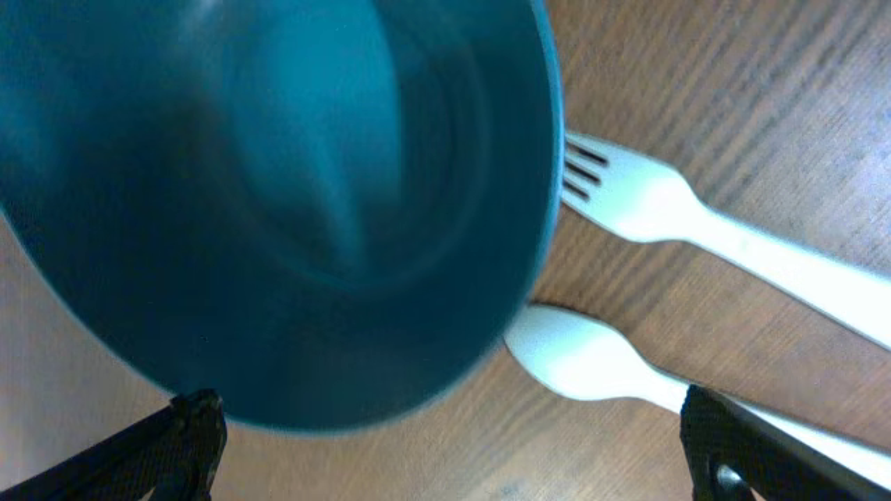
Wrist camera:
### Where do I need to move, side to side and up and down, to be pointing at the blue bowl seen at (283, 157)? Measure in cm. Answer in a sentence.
Shift 6.3 cm to the left and 3.0 cm up.

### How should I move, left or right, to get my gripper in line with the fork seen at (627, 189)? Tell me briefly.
Confirmed: right.

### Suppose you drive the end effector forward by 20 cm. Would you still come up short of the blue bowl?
no

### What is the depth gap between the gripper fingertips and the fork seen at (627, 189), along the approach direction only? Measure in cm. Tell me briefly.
6.7 cm forward.

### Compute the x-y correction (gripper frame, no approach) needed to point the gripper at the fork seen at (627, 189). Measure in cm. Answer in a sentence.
The sideways and vertical offset from the gripper's axis to the fork seen at (627, 189) is 5.9 cm to the right and 2.9 cm up.

